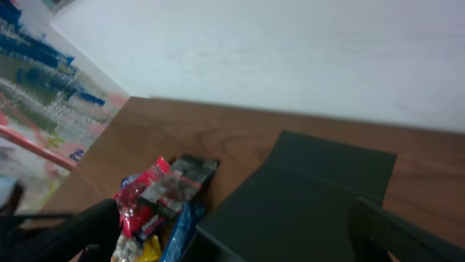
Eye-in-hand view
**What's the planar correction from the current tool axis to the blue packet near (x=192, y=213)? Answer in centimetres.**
left 7.1, down 24.9

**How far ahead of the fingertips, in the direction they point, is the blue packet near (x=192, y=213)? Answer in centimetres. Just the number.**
25.9

